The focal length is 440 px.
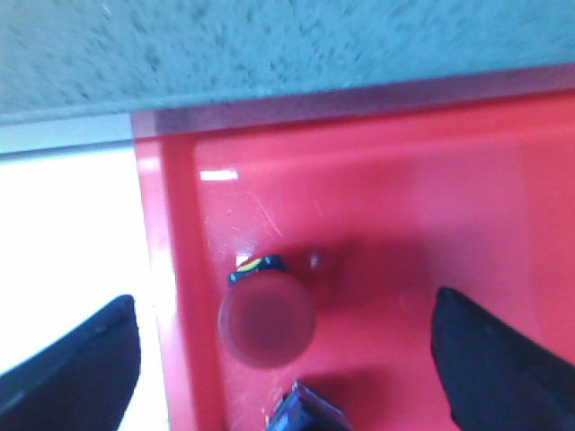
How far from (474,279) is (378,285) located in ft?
0.180

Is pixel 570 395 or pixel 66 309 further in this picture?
pixel 66 309

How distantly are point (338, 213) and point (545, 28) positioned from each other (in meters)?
0.129

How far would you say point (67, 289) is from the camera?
241 millimetres

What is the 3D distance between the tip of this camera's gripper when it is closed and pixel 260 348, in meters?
0.057

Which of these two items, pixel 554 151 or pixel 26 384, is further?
pixel 554 151

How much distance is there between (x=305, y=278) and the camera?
0.247 metres

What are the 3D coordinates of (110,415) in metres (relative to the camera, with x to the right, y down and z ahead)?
(-0.038, 0.046, 0.097)

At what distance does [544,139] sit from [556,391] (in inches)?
8.81

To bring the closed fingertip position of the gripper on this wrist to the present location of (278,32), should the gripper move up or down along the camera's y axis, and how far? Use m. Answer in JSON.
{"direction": "up", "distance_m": 0.091}

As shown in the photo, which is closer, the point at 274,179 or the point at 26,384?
the point at 26,384

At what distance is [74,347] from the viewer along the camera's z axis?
85mm

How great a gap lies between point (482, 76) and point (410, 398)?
0.581 ft

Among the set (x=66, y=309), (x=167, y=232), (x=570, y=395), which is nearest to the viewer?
(x=570, y=395)

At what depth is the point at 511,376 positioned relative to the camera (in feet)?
0.264

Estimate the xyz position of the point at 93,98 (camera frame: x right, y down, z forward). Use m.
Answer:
(-0.064, -0.036, 0.150)

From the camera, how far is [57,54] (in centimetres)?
14.9

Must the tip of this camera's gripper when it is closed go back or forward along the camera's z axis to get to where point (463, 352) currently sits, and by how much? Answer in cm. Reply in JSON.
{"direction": "back", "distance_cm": 1.8}

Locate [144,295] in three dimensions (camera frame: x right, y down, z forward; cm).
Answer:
(-7.7, 5.0, 24.3)

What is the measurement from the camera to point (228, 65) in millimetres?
153

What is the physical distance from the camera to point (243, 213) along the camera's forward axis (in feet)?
0.807

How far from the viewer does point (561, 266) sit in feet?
0.833

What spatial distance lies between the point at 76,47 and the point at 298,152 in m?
0.127

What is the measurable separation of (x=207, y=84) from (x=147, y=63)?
0.021 metres

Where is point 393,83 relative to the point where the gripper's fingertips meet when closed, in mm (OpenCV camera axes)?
(35, -75, 40)

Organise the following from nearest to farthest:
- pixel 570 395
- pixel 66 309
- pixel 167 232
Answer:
pixel 570 395, pixel 167 232, pixel 66 309

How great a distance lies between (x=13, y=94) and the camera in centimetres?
14.8
